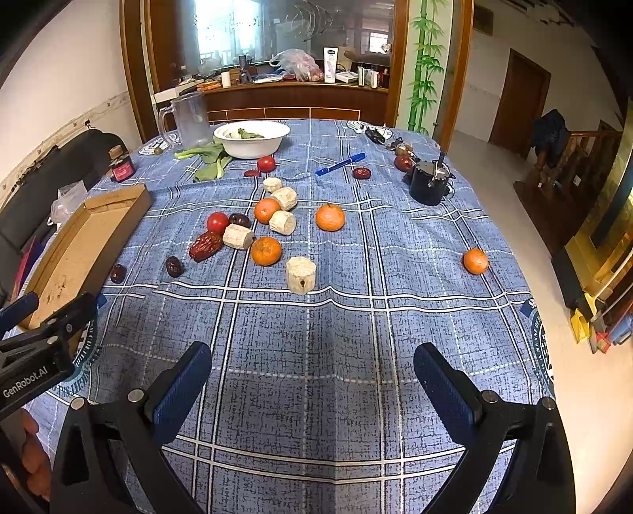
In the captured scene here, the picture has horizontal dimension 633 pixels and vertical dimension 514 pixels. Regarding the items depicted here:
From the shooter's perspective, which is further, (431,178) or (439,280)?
(431,178)

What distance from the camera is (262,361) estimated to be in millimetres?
195

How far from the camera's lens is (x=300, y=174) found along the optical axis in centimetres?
36.5

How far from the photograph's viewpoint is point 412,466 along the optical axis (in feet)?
0.438

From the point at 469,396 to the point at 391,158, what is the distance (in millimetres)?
496

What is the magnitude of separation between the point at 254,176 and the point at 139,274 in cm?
23.5

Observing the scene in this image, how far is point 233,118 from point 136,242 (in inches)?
35.45

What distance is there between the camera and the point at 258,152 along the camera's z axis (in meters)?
0.407

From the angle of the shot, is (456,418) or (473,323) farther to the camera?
(473,323)

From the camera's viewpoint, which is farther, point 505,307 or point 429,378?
point 505,307

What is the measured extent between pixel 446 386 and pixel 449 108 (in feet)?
3.487

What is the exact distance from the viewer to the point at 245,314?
226 mm

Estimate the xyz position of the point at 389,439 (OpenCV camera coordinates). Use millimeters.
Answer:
(61, 131, 151)

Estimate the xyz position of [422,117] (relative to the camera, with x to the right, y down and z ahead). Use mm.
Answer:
(503, -716, 866)

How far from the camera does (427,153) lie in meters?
0.466

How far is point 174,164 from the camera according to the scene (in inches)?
17.36

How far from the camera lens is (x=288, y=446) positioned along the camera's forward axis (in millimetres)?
149

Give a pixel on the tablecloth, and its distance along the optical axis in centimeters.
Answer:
(356, 316), 22.6 centimeters
